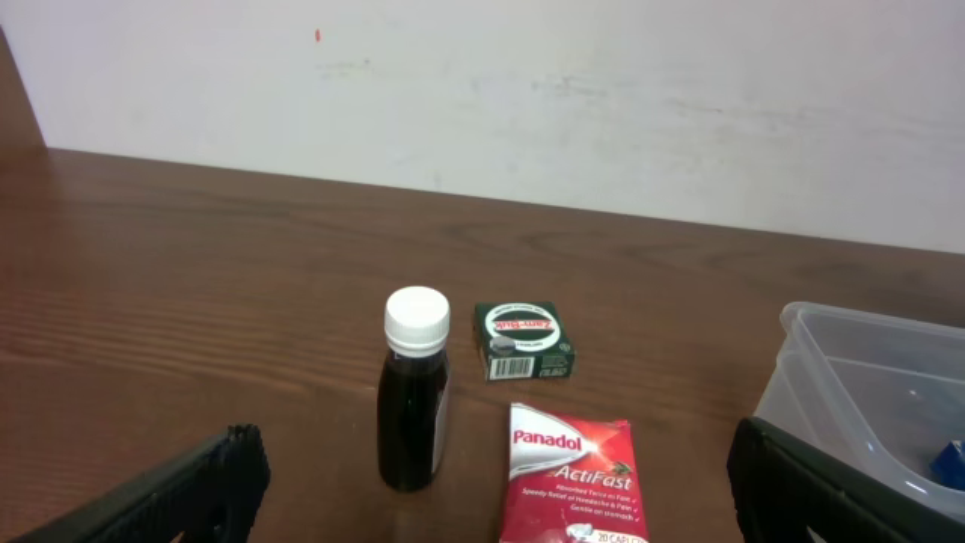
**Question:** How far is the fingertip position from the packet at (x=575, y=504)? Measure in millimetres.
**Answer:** 164 millimetres.

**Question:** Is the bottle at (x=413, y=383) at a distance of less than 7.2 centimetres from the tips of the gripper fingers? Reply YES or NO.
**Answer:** NO.

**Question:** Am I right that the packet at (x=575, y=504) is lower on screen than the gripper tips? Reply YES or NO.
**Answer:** YES.

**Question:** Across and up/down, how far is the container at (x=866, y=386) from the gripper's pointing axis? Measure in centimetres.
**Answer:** Right: 24.6 centimetres and down: 13.2 centimetres.

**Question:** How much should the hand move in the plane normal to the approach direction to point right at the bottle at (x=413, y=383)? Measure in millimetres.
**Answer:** Left: 33 millimetres and down: 75 millimetres.

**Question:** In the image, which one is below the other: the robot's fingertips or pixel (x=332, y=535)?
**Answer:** Pixel (x=332, y=535).

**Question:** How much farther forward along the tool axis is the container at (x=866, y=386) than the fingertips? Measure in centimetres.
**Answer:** 17.9 centimetres.

